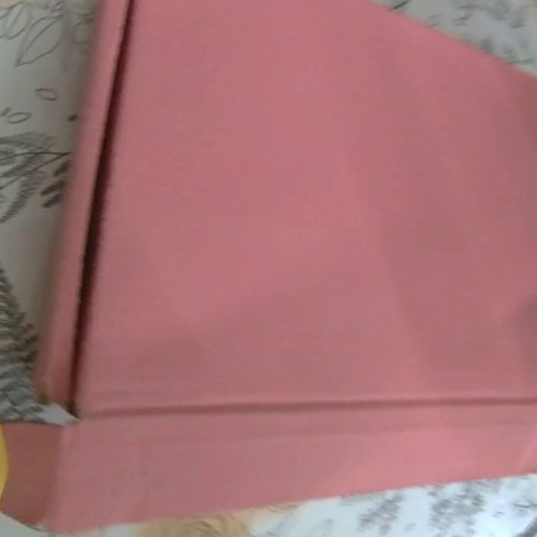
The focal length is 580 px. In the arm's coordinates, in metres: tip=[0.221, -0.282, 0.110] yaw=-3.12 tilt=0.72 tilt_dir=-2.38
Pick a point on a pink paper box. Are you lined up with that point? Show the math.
Pink paper box: pixel (311, 255)
Spot straight below the gripper: (157, 360)
Gap right in the image ≈ 0.049 m
Gap up in the image ≈ 0.025 m
Image right, in the arm's axes = (cos(yaw), sin(yaw)) = (cos(-3.12), sin(-3.12)) = (-1.000, -0.022)
Image up, in the arm's axes = (-sin(yaw), cos(yaw)) = (0.022, -1.000)
Move = gap right * image right + gap up * image up = 0.049 * (-1.000, -0.022) + 0.025 * (0.022, -1.000) = (-0.048, -0.026) m
New position = tip + move = (0.221, -0.282) + (-0.048, -0.026) = (0.173, -0.308) m
Distance to move = sqrt((-0.048)^2 + (-0.026)^2) = 0.055 m
Lined up (within 0.02 m)? 0.055 >= 0.02, so no
